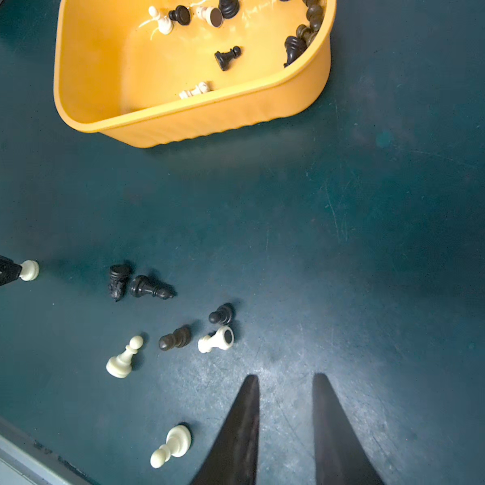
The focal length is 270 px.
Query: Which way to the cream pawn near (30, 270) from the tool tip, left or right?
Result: left
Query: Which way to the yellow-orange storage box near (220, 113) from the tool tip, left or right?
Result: left
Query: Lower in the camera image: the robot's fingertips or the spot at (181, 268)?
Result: the robot's fingertips
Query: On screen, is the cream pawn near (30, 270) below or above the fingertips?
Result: above
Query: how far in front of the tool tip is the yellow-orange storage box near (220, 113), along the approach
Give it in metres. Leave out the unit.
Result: 0.168
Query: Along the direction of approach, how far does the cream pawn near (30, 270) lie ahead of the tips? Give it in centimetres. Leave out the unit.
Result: 19.6
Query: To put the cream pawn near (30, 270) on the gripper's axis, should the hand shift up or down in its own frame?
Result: down
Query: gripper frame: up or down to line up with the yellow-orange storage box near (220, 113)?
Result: up
